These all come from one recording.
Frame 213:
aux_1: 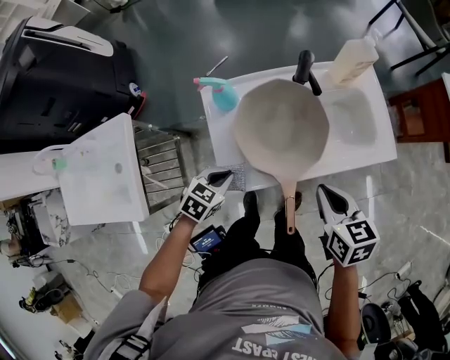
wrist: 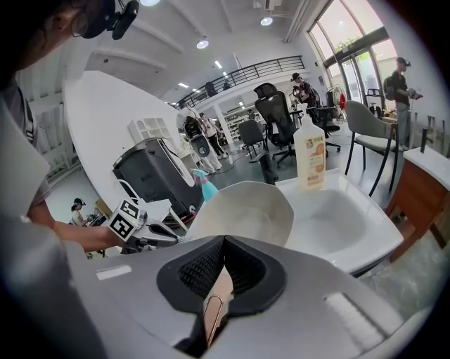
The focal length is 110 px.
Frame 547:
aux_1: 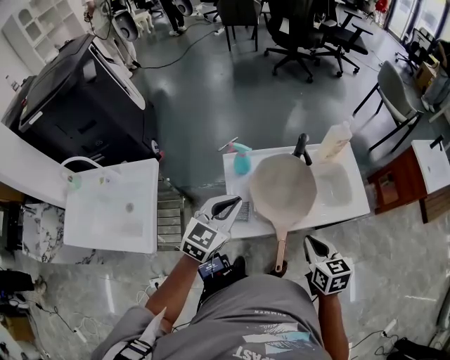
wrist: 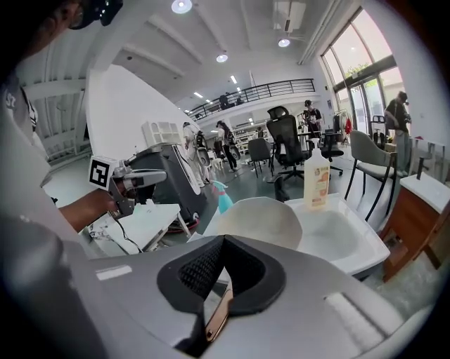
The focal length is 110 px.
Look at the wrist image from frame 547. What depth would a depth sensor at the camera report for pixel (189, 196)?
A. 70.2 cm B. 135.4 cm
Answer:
B
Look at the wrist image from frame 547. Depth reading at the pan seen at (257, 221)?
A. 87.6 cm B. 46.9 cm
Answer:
B
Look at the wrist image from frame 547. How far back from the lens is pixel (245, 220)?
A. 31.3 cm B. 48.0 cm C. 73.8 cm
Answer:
B
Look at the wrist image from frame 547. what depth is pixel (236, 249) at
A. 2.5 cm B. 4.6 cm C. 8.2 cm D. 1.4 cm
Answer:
C
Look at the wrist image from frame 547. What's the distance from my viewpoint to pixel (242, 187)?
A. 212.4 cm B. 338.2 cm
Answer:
A
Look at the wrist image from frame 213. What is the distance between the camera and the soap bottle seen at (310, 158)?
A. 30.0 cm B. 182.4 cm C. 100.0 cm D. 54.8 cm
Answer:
A
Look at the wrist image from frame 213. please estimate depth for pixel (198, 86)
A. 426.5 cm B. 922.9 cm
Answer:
A
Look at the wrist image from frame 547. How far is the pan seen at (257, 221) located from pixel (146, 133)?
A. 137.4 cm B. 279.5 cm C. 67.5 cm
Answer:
B
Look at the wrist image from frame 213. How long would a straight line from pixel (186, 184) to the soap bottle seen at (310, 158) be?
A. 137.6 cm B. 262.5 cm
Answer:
A
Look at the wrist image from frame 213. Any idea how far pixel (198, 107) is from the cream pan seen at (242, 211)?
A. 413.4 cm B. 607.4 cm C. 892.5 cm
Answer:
B
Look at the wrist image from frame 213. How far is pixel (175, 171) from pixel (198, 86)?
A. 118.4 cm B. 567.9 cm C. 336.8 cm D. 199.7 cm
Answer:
B
